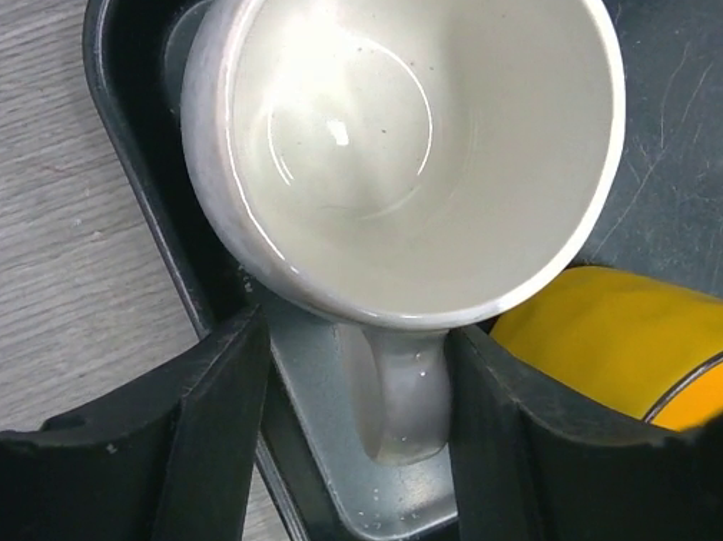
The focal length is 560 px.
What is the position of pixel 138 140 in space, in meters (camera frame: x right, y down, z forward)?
(-0.060, -0.035, 0.150)

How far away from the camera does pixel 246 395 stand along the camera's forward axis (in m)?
0.12

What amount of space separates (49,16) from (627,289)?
7.48 inches

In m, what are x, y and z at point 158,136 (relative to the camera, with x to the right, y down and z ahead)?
(-0.058, -0.038, 0.159)

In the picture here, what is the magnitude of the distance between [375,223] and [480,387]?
8.4cm

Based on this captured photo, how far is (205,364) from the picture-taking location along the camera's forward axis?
0.333 ft

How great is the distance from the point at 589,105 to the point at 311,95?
8.7 centimetres

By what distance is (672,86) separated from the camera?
7.94 inches

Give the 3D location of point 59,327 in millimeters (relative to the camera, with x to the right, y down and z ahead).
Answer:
(-97, 18, 179)

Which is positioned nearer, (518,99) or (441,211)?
(518,99)

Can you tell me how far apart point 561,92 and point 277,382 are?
5.13 inches

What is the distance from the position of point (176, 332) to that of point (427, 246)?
0.09 m

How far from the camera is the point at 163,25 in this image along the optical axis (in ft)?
0.53

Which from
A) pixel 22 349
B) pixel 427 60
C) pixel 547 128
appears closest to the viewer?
pixel 547 128

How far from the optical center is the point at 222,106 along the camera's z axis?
0.316 feet

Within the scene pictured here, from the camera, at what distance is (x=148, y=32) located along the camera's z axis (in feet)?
0.51

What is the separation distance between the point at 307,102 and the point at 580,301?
0.11m

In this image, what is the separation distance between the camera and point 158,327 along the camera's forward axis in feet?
0.61

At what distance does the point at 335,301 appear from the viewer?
0.364ft

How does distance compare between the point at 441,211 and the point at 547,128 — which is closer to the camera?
the point at 547,128

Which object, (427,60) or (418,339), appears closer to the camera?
(418,339)

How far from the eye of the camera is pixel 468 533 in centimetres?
10.6

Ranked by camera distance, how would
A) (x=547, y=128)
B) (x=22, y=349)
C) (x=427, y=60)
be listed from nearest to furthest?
(x=547, y=128)
(x=427, y=60)
(x=22, y=349)
